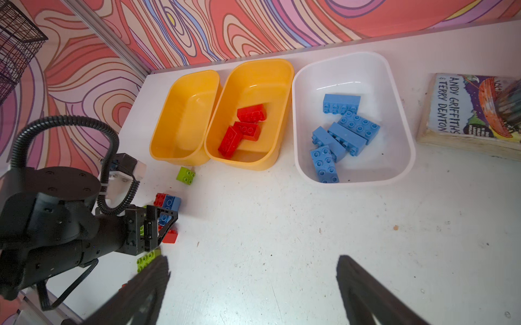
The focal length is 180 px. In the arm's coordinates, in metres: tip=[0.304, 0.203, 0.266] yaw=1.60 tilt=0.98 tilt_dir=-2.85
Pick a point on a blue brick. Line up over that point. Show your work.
Blue brick: at (339, 104)
Going straight down, the gripper lands at: (302, 260)
Gap right in the picture: about 0.108 m
Gap up in the picture: about 0.252 m
Picture right, in the arm's axes = (cos(yaw), sin(yaw)) = (cos(1.60), sin(1.60)) = (-0.029, 1.000)
Picture up, in the arm's axes = (-sin(yaw), cos(yaw)) = (-1.000, -0.029)
Move = gap right * picture right + gap up * picture up = 0.108 * (-0.029, 1.000) + 0.252 * (-1.000, -0.029) = (-0.255, 0.101) m
Target = tip + move = (0.304, 0.203) + (-0.255, 0.101) = (0.049, 0.304) m
Length of the move = sqrt((-0.255)^2 + 0.101^2) = 0.274 m
Lined up already (within 0.02 m)? 0.274 >= 0.02, so no
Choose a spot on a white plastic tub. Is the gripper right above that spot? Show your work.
White plastic tub: at (357, 73)
Going straight down, the gripper lands at: (302, 260)
Gap right in the picture: about 0.156 m
Gap up in the picture: about 0.318 m
Picture right, in the arm's axes = (cos(yaw), sin(yaw)) = (cos(1.60), sin(1.60)) = (-0.029, 1.000)
Picture up, in the arm's axes = (-sin(yaw), cos(yaw)) = (-1.000, -0.029)
Move = gap right * picture right + gap up * picture up = 0.156 * (-0.029, 1.000) + 0.318 * (-1.000, -0.029) = (-0.323, 0.147) m
Target = tip + move = (0.304, 0.203) + (-0.323, 0.147) = (-0.019, 0.350) m
Length of the move = sqrt((-0.323)^2 + 0.147^2) = 0.355 m
Lined up (within 0.02 m)? 0.355 >= 0.02, so no
